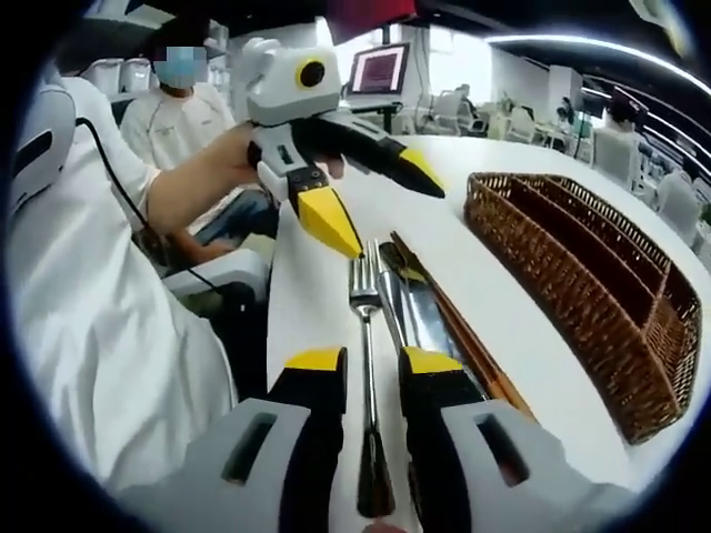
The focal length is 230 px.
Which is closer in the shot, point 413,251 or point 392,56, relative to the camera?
point 413,251

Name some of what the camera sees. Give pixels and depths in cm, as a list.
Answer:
- monitor (380, 72): 68.6 cm
- fork (368, 378): 12.5 cm
- knife (417, 317): 16.0 cm

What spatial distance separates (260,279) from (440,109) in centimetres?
288.7

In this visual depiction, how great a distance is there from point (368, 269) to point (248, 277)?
249 millimetres

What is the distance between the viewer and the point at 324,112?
0.186m

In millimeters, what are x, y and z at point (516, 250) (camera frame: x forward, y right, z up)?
(194, 141, 1)

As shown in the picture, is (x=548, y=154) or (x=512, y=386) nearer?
(x=512, y=386)

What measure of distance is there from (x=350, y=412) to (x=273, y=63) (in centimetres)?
23.8

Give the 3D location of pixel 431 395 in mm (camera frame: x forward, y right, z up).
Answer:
(67, 21, -49)

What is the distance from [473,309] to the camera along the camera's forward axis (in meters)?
0.165

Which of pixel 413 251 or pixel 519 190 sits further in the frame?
pixel 519 190

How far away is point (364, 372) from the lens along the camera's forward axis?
12.8 cm

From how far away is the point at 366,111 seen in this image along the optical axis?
647 millimetres

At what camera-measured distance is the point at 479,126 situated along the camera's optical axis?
3.205m

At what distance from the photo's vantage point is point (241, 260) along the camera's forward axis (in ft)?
1.185

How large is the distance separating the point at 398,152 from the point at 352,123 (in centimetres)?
5.1

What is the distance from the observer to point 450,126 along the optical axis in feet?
7.762

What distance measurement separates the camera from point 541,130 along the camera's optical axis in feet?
8.432
